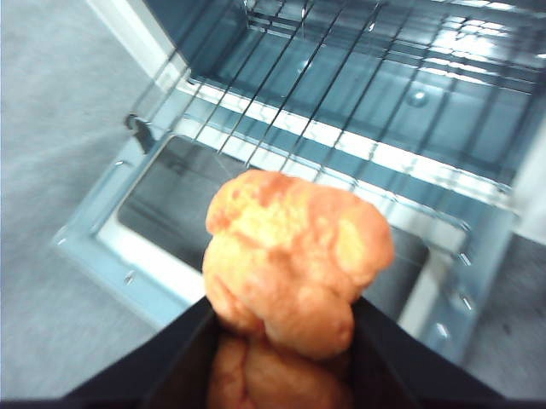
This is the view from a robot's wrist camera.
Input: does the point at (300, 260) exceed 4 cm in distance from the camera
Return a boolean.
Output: True
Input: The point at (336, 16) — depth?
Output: 32.5 cm
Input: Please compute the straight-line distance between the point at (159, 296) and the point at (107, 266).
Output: 5.2 cm
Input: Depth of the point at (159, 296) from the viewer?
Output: 26.3 cm
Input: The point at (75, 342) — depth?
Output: 31.3 cm
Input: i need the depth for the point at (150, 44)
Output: 29.9 cm
